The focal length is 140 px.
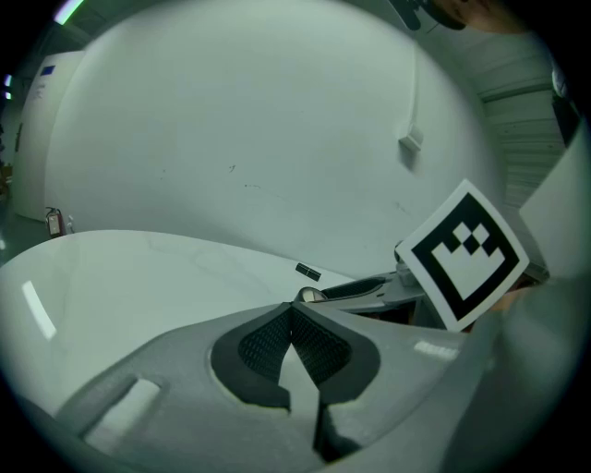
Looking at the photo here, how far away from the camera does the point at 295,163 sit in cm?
38.6

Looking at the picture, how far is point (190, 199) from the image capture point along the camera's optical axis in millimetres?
377

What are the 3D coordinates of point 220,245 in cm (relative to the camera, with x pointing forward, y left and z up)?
(36.1, 20.7, -3.0)

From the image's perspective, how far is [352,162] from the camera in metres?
0.398

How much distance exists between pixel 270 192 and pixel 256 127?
0.203m

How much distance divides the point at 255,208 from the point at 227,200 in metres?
0.089

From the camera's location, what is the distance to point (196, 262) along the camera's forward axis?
0.254 meters

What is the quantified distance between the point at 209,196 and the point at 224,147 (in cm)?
15.6

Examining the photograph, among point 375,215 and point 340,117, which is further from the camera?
point 375,215

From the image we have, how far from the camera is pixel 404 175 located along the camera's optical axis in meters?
0.423

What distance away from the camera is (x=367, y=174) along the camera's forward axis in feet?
1.352

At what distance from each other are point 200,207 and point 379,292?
48.4cm

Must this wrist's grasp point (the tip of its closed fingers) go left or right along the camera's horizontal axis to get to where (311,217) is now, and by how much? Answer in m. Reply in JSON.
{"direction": "right", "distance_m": 0.046}

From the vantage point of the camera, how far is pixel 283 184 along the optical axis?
0.399m

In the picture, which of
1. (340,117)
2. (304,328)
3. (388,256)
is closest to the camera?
(304,328)

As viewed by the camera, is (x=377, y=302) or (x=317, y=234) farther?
(x=317, y=234)

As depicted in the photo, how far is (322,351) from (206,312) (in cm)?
18.2

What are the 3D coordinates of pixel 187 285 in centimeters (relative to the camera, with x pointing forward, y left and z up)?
(19.3, 17.9, -8.6)

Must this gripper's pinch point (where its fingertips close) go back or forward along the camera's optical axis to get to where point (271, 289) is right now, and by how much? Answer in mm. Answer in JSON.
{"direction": "forward", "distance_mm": 169}

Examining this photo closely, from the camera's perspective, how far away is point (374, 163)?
15.89 inches

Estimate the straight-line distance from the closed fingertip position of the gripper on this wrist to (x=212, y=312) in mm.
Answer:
155

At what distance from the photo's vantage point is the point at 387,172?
1.363 feet

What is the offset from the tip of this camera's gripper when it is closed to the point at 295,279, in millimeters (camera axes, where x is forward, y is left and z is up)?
(241, 6, -63)

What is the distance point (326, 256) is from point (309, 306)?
0.388m

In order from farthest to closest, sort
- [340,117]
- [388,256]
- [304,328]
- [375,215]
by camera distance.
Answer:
[388,256]
[375,215]
[340,117]
[304,328]

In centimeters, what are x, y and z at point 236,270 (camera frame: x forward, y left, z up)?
(29.2, 12.8, -8.0)

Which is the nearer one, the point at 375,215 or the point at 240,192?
the point at 240,192
